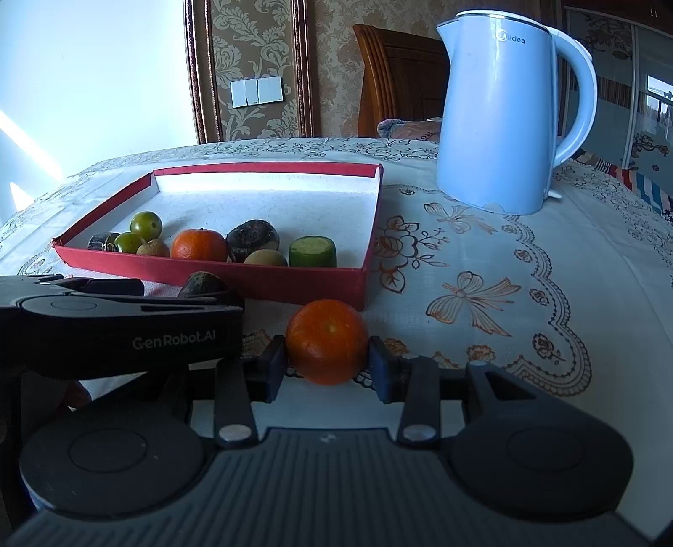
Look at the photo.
From the camera's point of view, is the light blue kettle at (x=496, y=117) or the surface at (x=306, y=14) farther away?
surface at (x=306, y=14)
From the camera's point of view, is the embroidered tablecloth at (x=484, y=273) or the surface at (x=99, y=71) farther away?
surface at (x=99, y=71)
From the camera's point of view, is the surface at (x=502, y=163) or the red tray at (x=261, y=282) farther away?
surface at (x=502, y=163)
From the camera's point of view, is the surface at (x=204, y=284) or the surface at (x=581, y=248) farther away?
surface at (x=581, y=248)
From the camera's point of view, is the surface at (x=155, y=207) or the surface at (x=371, y=323) farther away?
surface at (x=155, y=207)
How far is the embroidered tablecloth at (x=484, y=273) away from the surface at (x=204, y=284)? Measure in centimetres. Number only.
20.0
If I drew a straight line from the light blue kettle at (x=496, y=117) to the surface at (x=371, y=323), how long would it be? Measure in centimetres. Number only.
25.9
